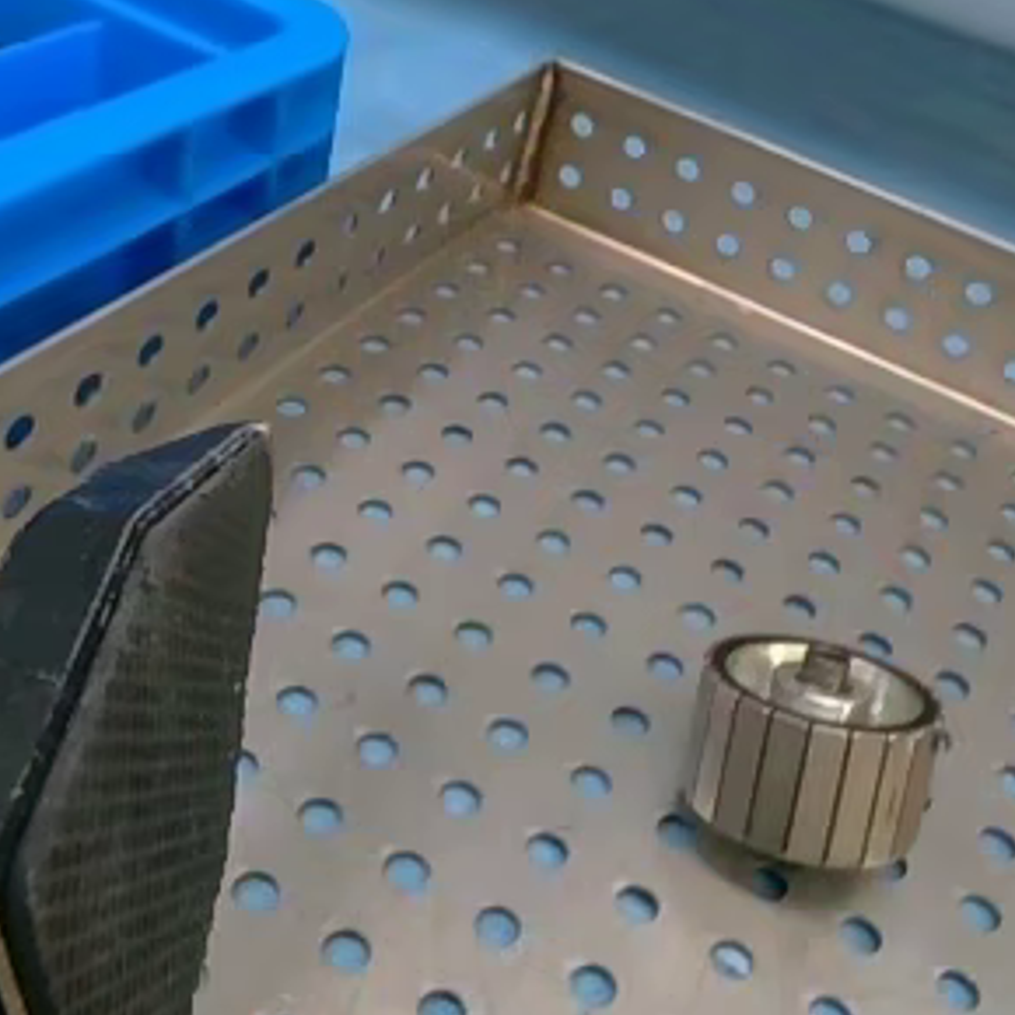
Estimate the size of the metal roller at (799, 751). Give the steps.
Actual size ≈ 3.5 cm
Edges: (694, 730), (927, 777)
Size in pixels = sqrt((927 - 694)^2 + (777 - 730)^2) = 238 px
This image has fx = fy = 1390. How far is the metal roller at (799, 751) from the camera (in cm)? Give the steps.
Depth = focal length * actual size / size in pixels = 1390 * 3.5 / 238 = 20.4 cm
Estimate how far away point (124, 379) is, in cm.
23.6
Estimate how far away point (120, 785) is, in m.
0.069
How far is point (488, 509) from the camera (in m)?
0.265
